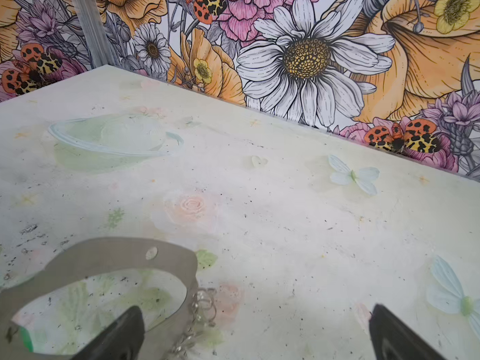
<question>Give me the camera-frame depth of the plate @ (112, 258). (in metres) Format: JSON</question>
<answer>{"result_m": 0.297}</answer>
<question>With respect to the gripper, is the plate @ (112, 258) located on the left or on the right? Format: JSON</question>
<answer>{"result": "left"}</answer>
